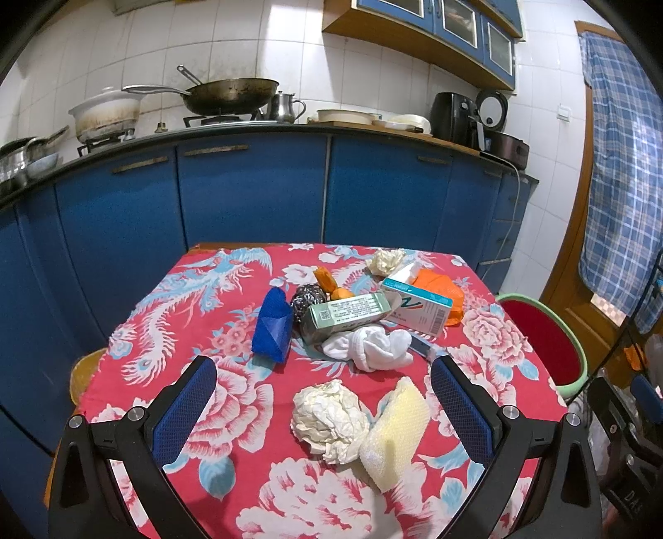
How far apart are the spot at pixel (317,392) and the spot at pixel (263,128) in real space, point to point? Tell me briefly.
Around 573 mm, point to point.
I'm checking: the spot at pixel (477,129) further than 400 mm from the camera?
Yes.
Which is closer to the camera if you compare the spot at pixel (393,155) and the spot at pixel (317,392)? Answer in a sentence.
It looks like the spot at pixel (317,392) is nearer.
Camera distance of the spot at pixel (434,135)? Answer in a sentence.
It's 983 mm away.
